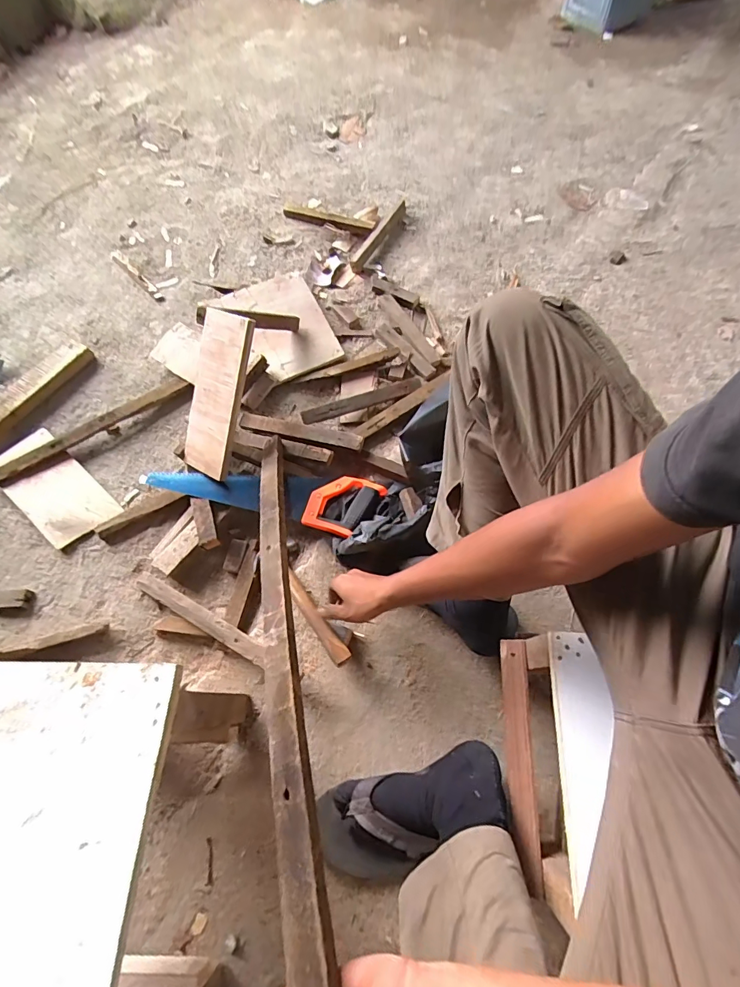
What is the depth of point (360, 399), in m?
0.884
